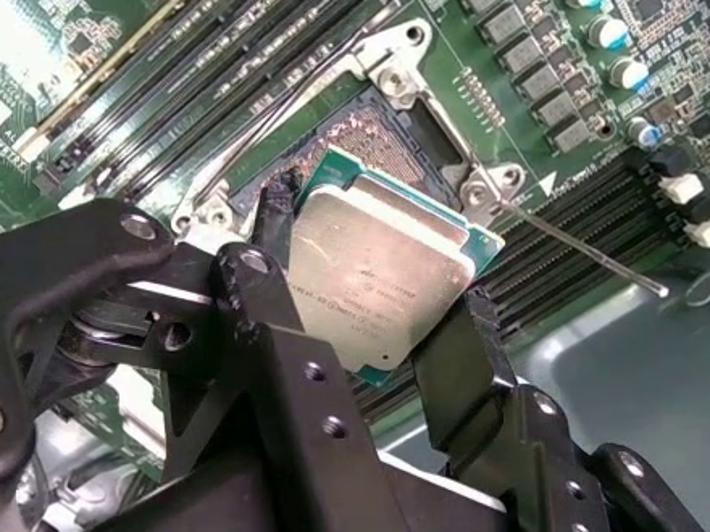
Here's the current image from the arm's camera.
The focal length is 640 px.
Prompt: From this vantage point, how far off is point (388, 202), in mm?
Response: 144

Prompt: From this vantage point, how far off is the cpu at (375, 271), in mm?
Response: 144

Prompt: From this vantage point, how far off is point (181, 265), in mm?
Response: 113

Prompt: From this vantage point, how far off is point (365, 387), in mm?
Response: 246

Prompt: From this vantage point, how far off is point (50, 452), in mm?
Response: 273

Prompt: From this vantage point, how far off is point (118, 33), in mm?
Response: 186

